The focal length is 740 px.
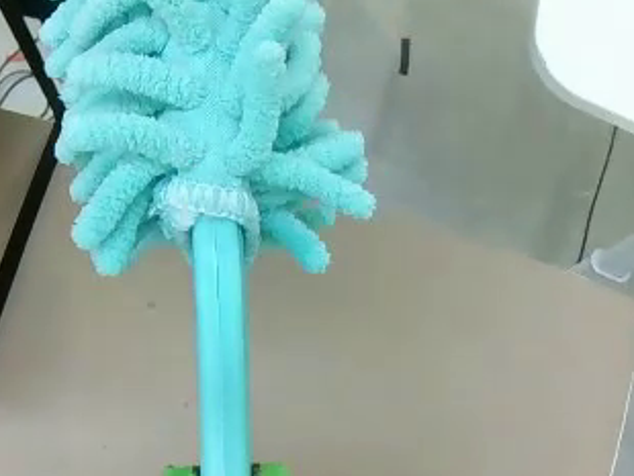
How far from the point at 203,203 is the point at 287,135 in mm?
25

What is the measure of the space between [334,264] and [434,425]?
0.370ft

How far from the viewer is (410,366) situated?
430mm

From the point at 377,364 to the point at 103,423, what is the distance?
0.535 feet

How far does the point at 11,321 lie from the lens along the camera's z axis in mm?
410

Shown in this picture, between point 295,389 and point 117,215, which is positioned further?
point 295,389

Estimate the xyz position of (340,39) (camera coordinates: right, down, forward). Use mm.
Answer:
(56, -403, 1475)

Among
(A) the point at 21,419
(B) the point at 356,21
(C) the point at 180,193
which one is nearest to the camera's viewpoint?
(C) the point at 180,193

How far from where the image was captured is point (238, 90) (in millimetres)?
131

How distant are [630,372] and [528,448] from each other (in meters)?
0.088

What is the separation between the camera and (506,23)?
5.044 feet

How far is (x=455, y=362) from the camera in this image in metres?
0.434

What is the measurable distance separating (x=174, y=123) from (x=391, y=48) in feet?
4.639

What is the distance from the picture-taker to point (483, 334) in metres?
0.440

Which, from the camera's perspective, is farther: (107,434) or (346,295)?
(346,295)

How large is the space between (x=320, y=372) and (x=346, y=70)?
1.115 m

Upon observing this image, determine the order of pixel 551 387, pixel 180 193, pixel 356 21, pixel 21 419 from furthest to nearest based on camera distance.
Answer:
pixel 356 21, pixel 551 387, pixel 21 419, pixel 180 193

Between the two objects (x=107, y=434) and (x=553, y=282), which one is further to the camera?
(x=553, y=282)

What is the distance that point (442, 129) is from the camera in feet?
4.733

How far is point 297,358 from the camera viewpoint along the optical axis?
424mm

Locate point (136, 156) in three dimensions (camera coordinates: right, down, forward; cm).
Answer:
(-3.3, -1.5, 13.3)

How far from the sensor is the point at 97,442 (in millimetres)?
397

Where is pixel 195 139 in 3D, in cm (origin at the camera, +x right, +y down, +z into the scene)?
(-2.2, -1.8, 13.1)
